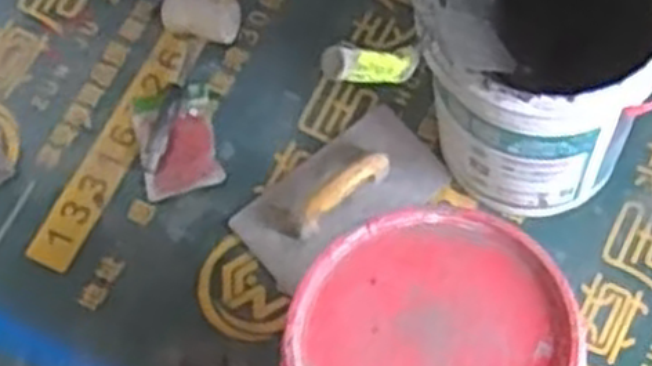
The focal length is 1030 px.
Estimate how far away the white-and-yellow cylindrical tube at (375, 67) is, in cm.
111.8
